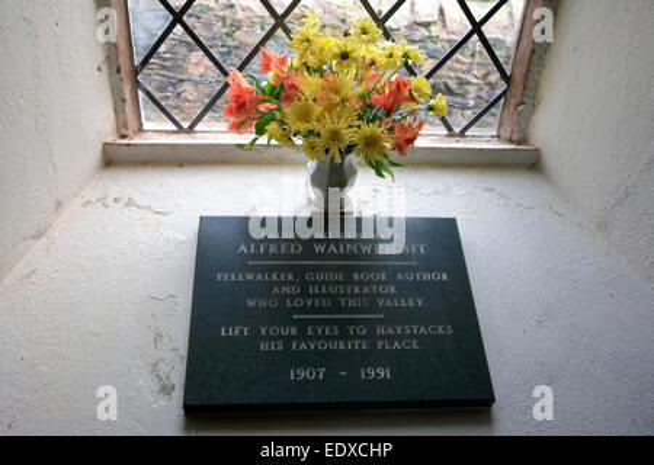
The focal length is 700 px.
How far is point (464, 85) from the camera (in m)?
1.308
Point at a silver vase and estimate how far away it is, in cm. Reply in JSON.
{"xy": [332, 179], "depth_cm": 111.0}
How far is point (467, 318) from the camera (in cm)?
102.2
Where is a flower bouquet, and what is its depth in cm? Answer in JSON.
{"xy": [334, 96], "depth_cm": 97.2}
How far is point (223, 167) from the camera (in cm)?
125.9
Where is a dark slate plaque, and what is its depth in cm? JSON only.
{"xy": [333, 321], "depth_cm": 100.4}
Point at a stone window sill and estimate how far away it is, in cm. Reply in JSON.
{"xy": [285, 156], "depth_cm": 127.7}
